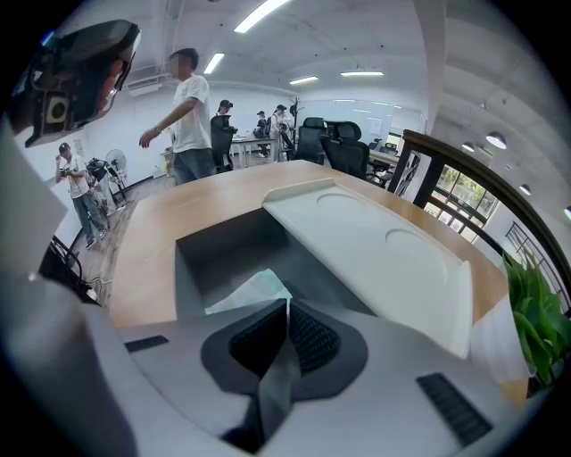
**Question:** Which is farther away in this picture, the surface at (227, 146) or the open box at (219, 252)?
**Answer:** the surface at (227, 146)

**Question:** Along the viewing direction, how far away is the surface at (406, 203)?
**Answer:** 38.4 centimeters

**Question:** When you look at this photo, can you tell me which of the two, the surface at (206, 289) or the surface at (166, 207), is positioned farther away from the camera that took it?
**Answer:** the surface at (166, 207)

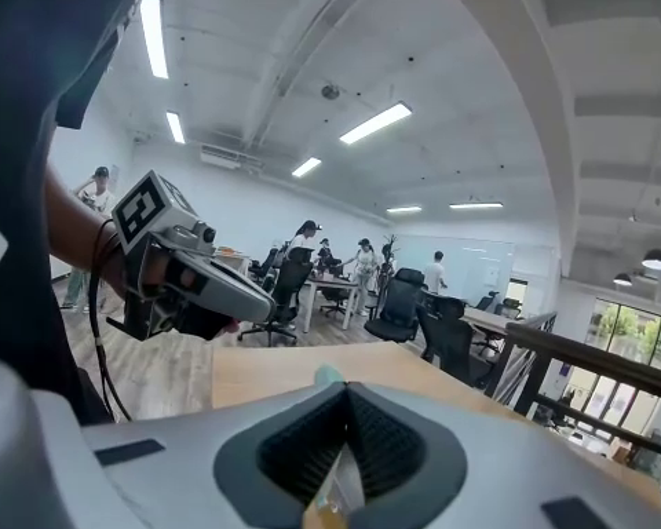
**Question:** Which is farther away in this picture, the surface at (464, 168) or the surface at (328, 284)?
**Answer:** the surface at (464, 168)

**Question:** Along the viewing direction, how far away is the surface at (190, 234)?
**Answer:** 19.7 centimeters

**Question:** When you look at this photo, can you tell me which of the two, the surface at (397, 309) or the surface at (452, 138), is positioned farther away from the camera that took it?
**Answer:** the surface at (452, 138)

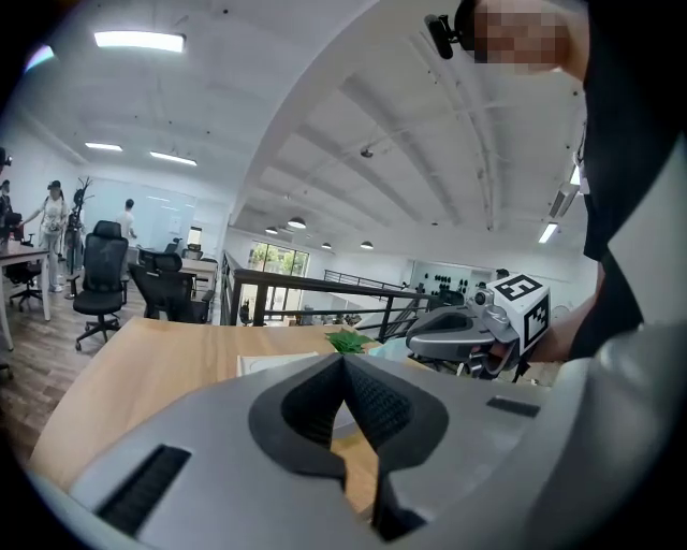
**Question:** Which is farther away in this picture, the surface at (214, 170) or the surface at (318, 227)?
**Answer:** the surface at (318, 227)

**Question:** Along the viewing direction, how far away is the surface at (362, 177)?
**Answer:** 396.5 centimeters

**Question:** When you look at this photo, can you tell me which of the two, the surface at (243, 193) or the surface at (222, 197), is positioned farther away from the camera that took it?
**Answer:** the surface at (222, 197)

